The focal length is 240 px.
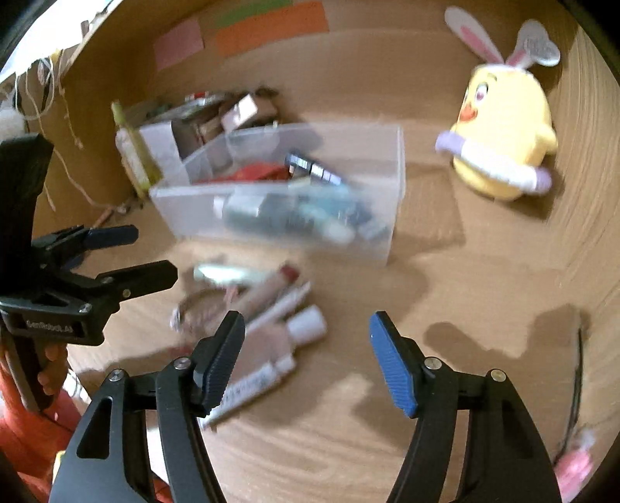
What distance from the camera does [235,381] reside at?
0.448 feet

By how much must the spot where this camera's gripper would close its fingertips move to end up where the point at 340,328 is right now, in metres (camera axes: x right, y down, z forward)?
(0.025, 0.016, 0.040)

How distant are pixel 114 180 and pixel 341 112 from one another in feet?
1.66

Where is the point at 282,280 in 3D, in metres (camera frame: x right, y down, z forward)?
(-0.017, 0.017, 0.174)

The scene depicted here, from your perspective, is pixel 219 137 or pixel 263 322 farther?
pixel 219 137

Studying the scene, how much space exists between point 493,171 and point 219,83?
0.48 meters

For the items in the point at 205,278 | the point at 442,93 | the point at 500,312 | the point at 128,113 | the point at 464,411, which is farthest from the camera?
the point at 128,113

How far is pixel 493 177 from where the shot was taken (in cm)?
17.3

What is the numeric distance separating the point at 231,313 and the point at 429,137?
1.294 ft

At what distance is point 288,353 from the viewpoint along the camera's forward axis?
147 millimetres

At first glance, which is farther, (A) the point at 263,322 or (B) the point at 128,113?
(B) the point at 128,113

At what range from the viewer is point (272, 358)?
5.69 inches

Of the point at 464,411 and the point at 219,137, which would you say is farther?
the point at 219,137

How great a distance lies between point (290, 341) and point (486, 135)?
27.1 cm

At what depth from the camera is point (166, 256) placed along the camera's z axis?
0.27m

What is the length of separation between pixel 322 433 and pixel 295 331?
71 millimetres

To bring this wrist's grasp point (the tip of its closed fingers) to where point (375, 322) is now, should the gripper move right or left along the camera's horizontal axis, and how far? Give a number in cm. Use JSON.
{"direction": "right", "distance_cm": 3.2}

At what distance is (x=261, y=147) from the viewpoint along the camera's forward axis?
322 millimetres

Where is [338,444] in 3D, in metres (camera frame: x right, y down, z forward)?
(0.020, 0.114, 0.112)

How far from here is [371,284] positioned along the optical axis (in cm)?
19.1

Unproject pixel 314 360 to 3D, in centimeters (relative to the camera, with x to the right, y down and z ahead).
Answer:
(0.6, 7.1, 15.5)

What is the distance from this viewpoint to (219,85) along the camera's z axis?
0.36 metres

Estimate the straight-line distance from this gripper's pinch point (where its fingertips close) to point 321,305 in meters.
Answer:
0.06

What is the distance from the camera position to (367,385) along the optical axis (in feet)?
0.45

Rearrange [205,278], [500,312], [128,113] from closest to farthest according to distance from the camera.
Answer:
[500,312] → [205,278] → [128,113]

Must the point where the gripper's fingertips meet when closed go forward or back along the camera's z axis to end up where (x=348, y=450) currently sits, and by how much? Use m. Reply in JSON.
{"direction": "back", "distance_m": 0.022}

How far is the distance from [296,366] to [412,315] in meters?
0.09
